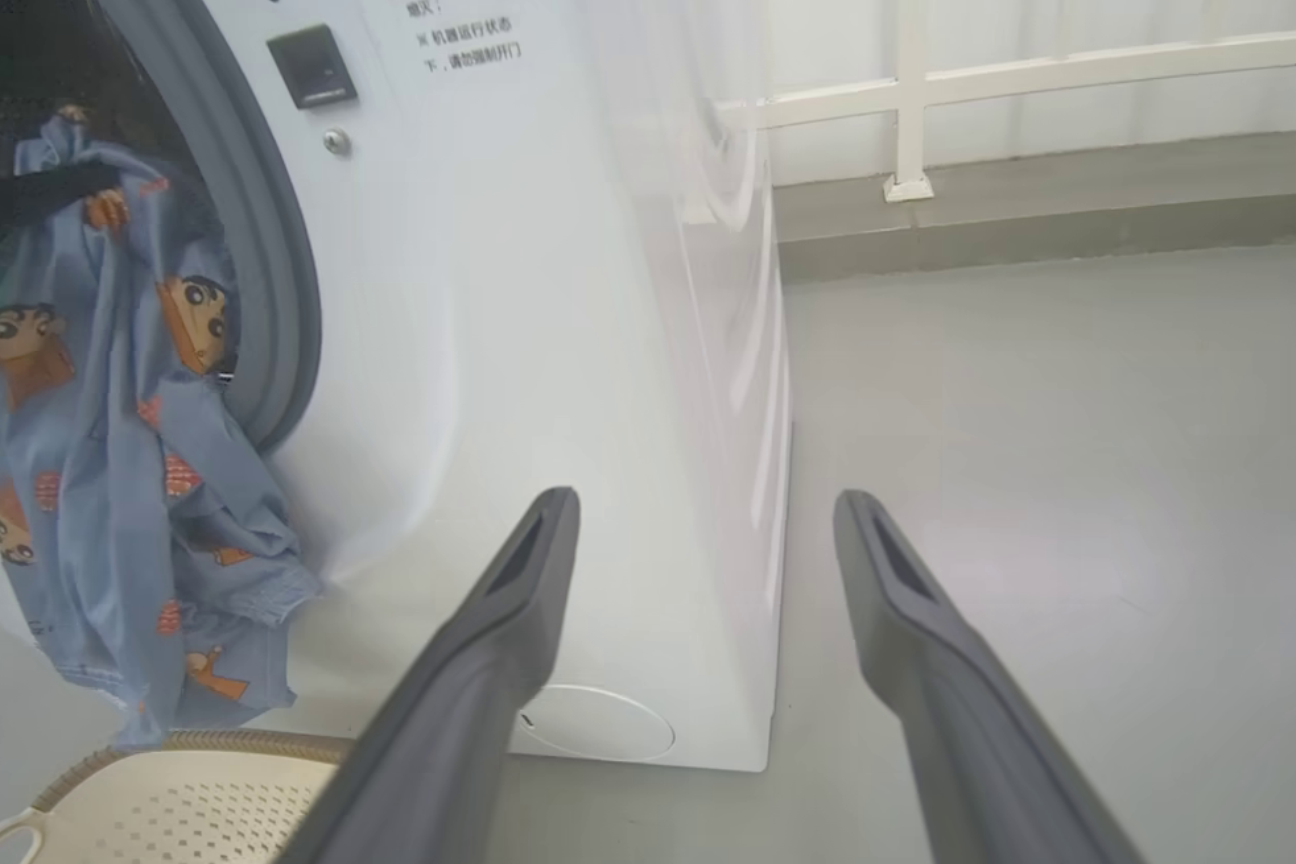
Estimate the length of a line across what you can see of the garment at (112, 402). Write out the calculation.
Real span ≈ 29.9 cm
Opposite edges: (40, 135), (201, 726)
Span in pixels = sqrt((201 - 40)^2 + (726 - 135)^2) = 613 px
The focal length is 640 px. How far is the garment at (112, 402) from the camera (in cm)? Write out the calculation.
Depth = focal length * real span / span in pixels = 640 * 29.9 / 613 = 31.2 cm
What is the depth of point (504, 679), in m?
0.078
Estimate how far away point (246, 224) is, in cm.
24.0
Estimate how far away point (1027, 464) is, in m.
0.652
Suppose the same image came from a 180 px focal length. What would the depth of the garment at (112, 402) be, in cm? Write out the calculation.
Depth = focal length * real span / span in pixels = 180 * 29.9 / 613 = 8.8 cm
